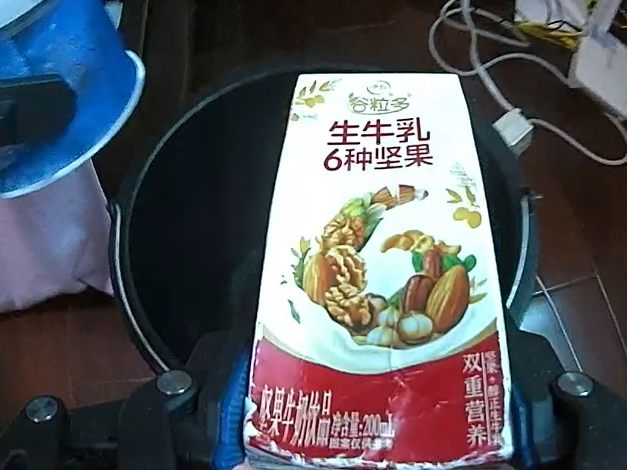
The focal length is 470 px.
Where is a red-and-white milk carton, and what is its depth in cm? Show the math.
Location: (382, 258)
Edges: (262, 264), (498, 280)
Size in the image = sqrt((498 - 262)^2 + (280 - 264)^2) = 237 px
Actual size: about 5.1 cm
Distance = focal length * actual size / size in the image = 470 * 5.1 / 237 = 10.1 cm
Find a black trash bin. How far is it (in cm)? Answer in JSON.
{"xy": [185, 227], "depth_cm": 31.8}
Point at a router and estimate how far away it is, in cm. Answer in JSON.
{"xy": [602, 68], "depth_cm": 60.7}
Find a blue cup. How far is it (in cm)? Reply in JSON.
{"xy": [53, 45], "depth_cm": 10.6}
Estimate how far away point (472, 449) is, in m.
0.070
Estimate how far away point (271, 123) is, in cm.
34.1
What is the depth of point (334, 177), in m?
0.115
